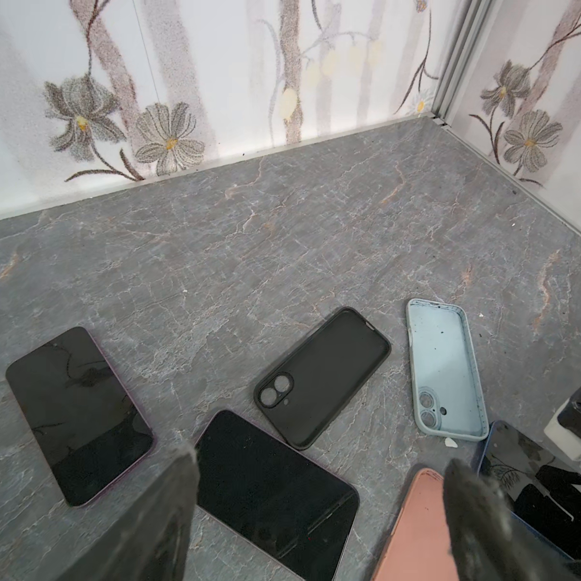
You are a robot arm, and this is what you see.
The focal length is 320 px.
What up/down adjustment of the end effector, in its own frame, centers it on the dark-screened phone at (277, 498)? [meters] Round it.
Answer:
0.18 m down
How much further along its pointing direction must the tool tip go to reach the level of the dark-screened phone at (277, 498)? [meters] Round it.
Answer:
0.11 m
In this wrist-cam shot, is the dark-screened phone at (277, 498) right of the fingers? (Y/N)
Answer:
N
